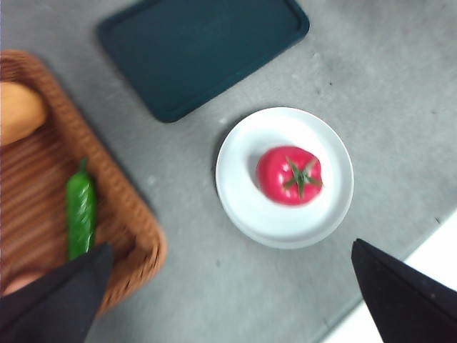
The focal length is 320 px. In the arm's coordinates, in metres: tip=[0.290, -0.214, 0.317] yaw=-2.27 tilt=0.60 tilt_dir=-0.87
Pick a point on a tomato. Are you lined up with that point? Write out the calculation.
Tomato: pixel (289, 179)
Going straight down, the gripper lands at: (208, 249)
Offset right in the image ≈ 0.091 m
Offset up in the image ≈ 0.079 m
Image right, in the arm's axes = (cos(yaw), sin(yaw)) = (cos(-2.27), sin(-2.27)) = (-0.644, -0.765)
Image up, in the arm's axes = (-sin(yaw), cos(yaw)) = (0.765, -0.644)
Move = offset right × image right + offset up × image up = 0.091 × (-0.644, -0.765) + 0.079 × (0.765, -0.644) = (0.002, -0.120) m
New position = tip + move = (0.290, -0.214) + (0.002, -0.120) = (0.292, -0.334) m
Length of the move = √(0.002² + (-0.120)²) = 0.120 m
Lined up (within 0.02 m)? 0.120 ≥ 0.02, so no
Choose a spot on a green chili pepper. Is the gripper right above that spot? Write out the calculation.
Green chili pepper: pixel (81, 198)
Going straight down, the gripper lands at: (208, 249)
Offset right in the image ≈ -0.142 m
Offset up in the image ≈ 0.058 m
Image right, in the arm's axes = (cos(yaw), sin(yaw)) = (cos(-2.27), sin(-2.27)) = (-0.644, -0.765)
Image up, in the arm's axes = (-sin(yaw), cos(yaw)) = (0.765, -0.644)
Move = offset right × image right + offset up × image up = -0.142 × (-0.644, -0.765) + 0.058 × (0.765, -0.644) = (0.136, 0.071) m
New position = tip + move = (0.290, -0.214) + (0.136, 0.071) = (0.426, -0.143) m
Length of the move = √(0.136² + 0.071²) = 0.153 m
Lined up (within 0.02 m)? 0.153 ≥ 0.02, so no
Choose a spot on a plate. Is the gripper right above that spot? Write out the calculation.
Plate: pixel (276, 225)
Going straight down, the gripper lands at: (208, 249)
Offset right in the image ≈ 0.089 m
Offset up in the image ≈ 0.031 m
Image right, in the arm's axes = (cos(yaw), sin(yaw)) = (cos(-2.27), sin(-2.27)) = (-0.644, -0.765)
Image up, in the arm's axes = (-sin(yaw), cos(yaw)) = (0.765, -0.644)
Move = offset right × image right + offset up × image up = 0.089 × (-0.644, -0.765) + 0.031 × (0.765, -0.644) = (-0.034, -0.088) m
New position = tip + move = (0.290, -0.214) + (-0.034, -0.088) = (0.256, -0.302) m
Length of the move = √((-0.034)² + (-0.088)²) = 0.094 m
Lined up (within 0.02 m)? 0.094 ≥ 0.02, so no
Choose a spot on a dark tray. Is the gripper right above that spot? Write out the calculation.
Dark tray: pixel (181, 51)
Going straight down, the gripper lands at: (208, 249)
Offset right in the image ≈ -0.039 m
Offset up in the image ≈ 0.266 m
Image right, in the arm's axes = (cos(yaw), sin(yaw)) = (cos(-2.27), sin(-2.27)) = (-0.644, -0.765)
Image up, in the arm's axes = (-sin(yaw), cos(yaw)) = (0.765, -0.644)
Move = offset right × image right + offset up × image up = -0.039 × (-0.644, -0.765) + 0.266 × (0.765, -0.644) = (0.229, -0.141) m
New position = tip + move = (0.290, -0.214) + (0.229, -0.141) = (0.519, -0.355) m
Length of the move = √(0.229² + (-0.141)²) = 0.269 m
Lined up (within 0.02 m)? 0.269 ≥ 0.02, so no
